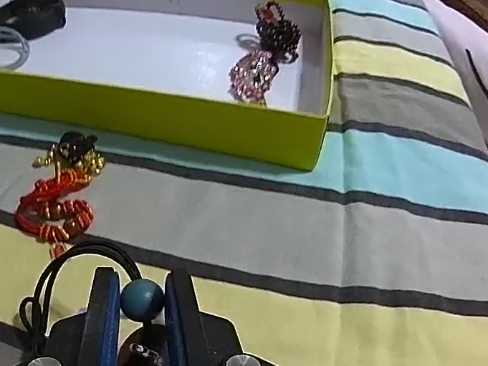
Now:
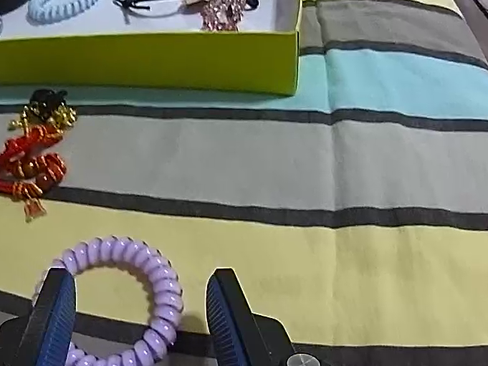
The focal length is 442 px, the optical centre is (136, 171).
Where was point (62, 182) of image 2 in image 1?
[89, 229]
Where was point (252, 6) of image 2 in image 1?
[275, 73]
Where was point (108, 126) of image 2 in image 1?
[135, 178]
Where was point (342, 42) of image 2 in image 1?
[360, 123]
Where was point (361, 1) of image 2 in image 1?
[380, 82]
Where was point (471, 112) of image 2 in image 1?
[470, 204]
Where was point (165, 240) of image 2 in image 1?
hidden
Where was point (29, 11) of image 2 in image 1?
[56, 42]
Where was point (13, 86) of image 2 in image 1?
[37, 119]
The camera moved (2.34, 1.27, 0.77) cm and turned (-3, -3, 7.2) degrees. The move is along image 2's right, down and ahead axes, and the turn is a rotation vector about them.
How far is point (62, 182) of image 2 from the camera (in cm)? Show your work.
Match in image 1: (89, 229)
Lens distortion: small
Corrected for the turn = (89, 229) rotated by (3, 3, -7.2) degrees = (119, 209)
Shift in x = 119 − 62 = 57 px
Pixels from centre = 119 − 136 = -17 px
Depth = (focal length × move right − pixels from centre × move ahead) / shift = (442 × 2.34 − (-17) × 0.77) / 57 = (1034.28 − (-13.09)) / 57 = 1047.37 / 57 = 18.4 cm
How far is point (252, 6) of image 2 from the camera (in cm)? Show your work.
Match in image 1: (275, 73)
Lens distortion: too large to triangulate
Depth by eye ≈ 24.5 cm
